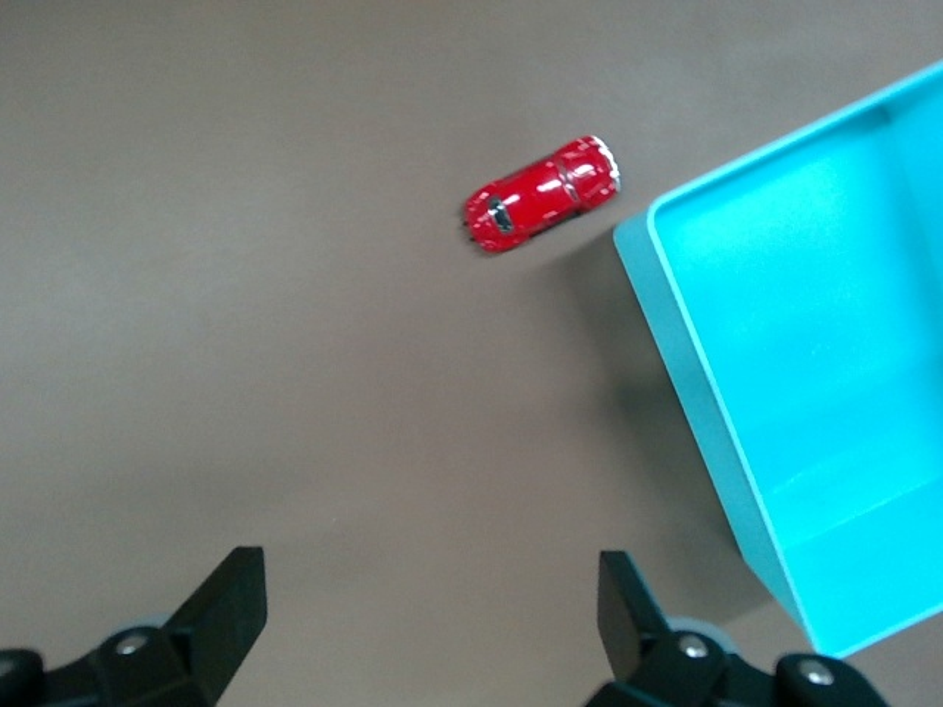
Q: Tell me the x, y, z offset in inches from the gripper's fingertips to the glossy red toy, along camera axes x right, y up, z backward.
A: 3.1, 7.0, -8.7
